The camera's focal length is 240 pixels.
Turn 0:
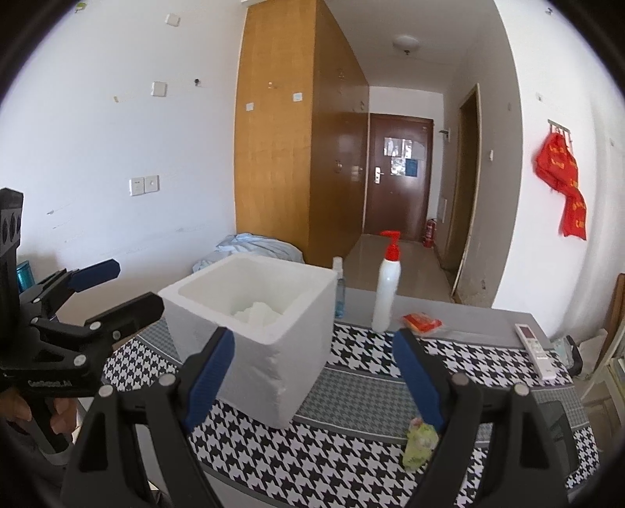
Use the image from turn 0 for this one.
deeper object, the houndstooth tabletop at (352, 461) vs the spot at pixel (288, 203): The spot at pixel (288, 203)
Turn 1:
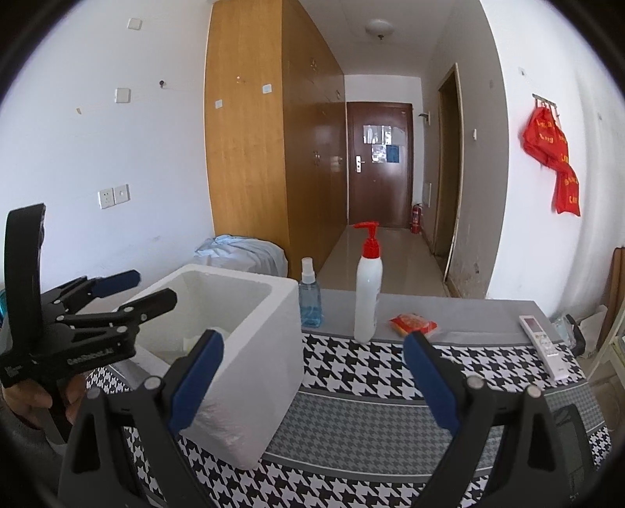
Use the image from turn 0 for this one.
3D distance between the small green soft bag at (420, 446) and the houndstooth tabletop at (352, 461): 0.08 m
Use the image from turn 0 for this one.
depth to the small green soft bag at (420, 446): 0.19 m
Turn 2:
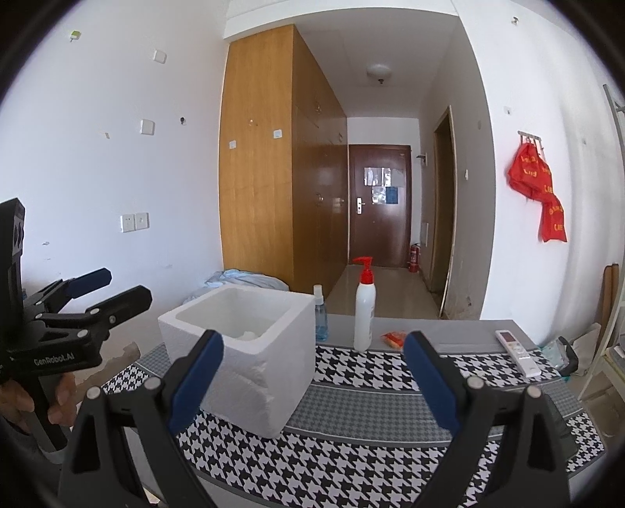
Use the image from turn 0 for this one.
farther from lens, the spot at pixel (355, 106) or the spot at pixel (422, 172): The spot at pixel (422, 172)
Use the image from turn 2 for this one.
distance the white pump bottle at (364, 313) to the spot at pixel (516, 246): 1.28 m
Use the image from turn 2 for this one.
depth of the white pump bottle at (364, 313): 0.46 m
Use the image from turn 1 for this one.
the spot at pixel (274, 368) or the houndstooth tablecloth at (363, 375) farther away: The houndstooth tablecloth at (363, 375)
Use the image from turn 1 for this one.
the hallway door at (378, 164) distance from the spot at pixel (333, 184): 1.25 m
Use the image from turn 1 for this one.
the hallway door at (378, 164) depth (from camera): 3.35 m
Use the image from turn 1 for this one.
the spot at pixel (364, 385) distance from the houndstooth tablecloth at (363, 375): 0.02 m
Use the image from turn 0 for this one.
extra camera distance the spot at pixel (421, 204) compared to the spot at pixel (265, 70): 2.23 m
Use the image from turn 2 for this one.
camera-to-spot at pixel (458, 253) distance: 1.74 m
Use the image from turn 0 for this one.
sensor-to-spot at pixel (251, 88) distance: 1.28 m
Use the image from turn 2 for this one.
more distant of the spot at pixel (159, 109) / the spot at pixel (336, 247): The spot at pixel (336, 247)
